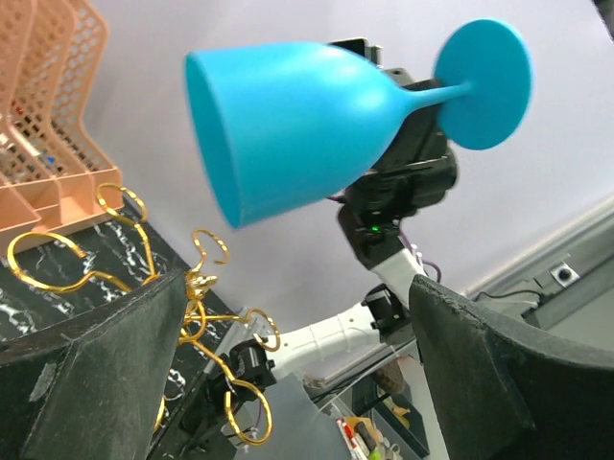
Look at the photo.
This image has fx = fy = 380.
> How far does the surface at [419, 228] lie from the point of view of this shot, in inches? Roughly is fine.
Around 32 inches.
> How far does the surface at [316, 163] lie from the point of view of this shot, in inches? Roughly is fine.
Around 6 inches.
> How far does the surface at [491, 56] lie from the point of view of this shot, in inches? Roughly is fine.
Around 8 inches.
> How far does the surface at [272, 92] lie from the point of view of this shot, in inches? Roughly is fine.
Around 6 inches.
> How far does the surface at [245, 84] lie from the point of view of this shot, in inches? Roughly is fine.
Around 5 inches.
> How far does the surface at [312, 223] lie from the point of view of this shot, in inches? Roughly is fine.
Around 34 inches.
